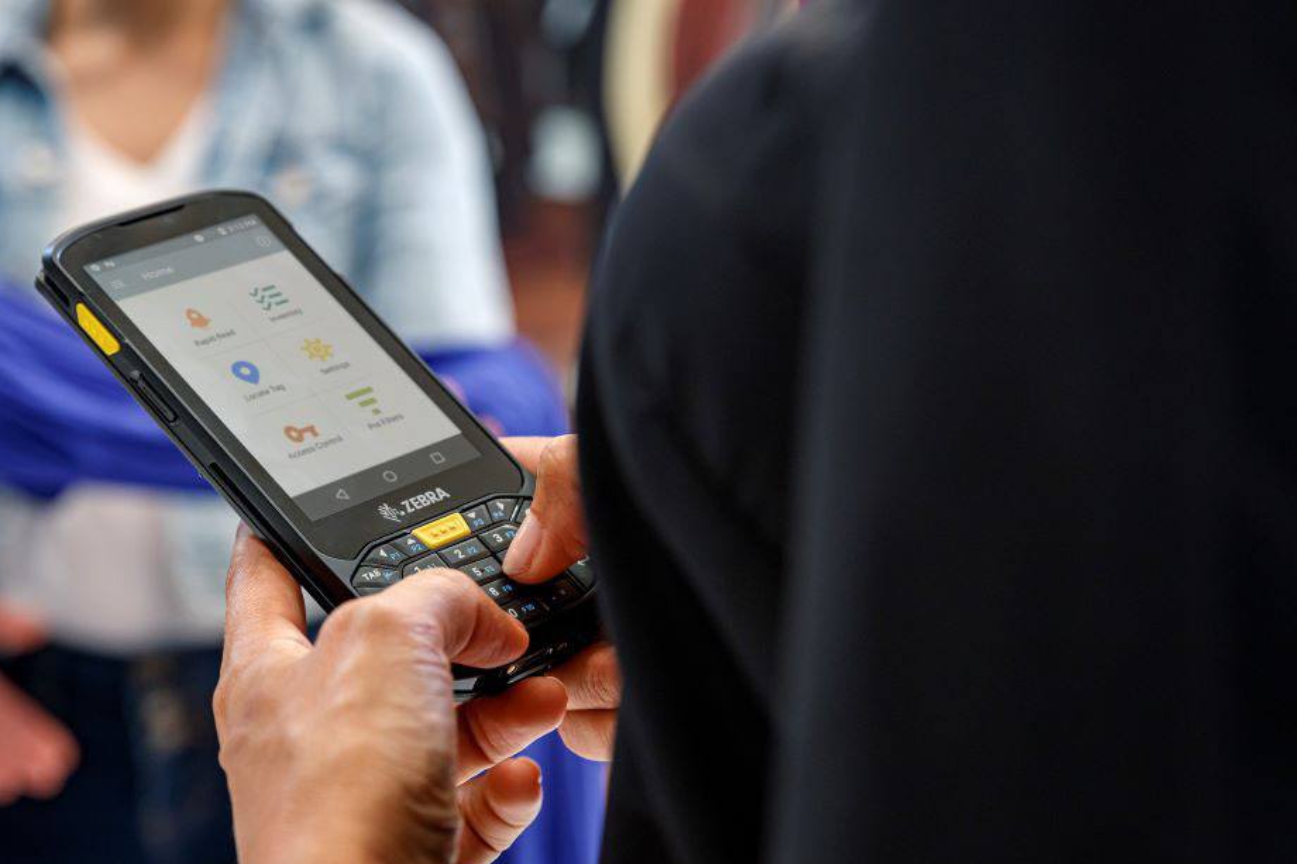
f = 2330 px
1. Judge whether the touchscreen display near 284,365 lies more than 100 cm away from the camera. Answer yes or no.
no
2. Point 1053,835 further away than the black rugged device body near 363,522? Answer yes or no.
no
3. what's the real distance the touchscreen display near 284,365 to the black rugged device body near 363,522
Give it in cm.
4.3 cm
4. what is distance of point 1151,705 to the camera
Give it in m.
0.318 m
